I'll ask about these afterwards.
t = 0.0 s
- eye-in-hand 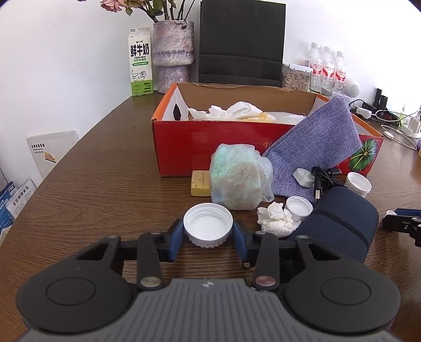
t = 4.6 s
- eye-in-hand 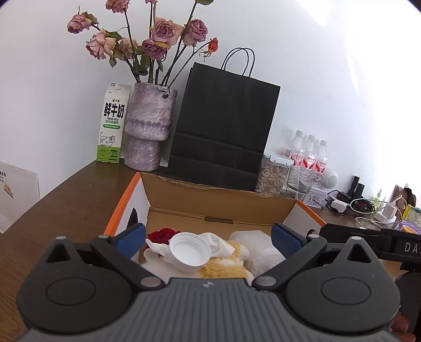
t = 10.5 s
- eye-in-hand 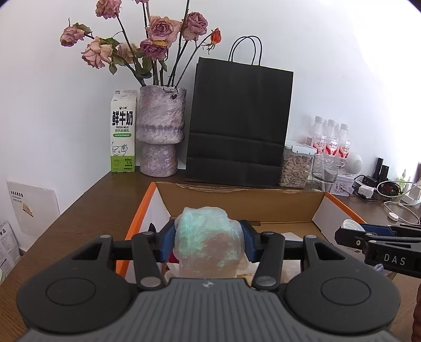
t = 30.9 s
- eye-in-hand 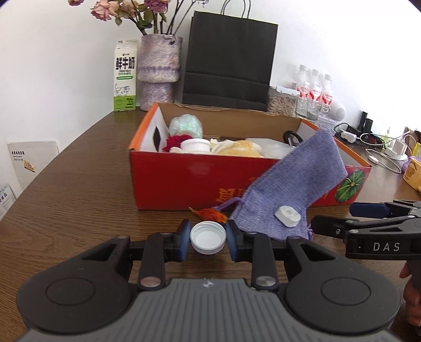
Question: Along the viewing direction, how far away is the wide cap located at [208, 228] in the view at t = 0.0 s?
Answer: Approximately 6.0 in.

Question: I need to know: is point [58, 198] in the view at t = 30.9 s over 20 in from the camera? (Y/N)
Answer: N.

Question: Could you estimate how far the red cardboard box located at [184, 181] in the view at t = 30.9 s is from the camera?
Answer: Approximately 7.4 in.

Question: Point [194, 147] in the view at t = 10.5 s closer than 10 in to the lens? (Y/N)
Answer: N.

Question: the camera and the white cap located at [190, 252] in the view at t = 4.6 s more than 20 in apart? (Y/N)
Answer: N.

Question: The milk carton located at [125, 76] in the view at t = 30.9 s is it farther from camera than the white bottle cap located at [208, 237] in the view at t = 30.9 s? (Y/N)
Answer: Y.

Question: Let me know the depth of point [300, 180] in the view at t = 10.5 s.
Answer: Approximately 21.3 in.

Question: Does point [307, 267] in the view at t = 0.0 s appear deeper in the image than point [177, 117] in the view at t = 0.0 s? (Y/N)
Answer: N.

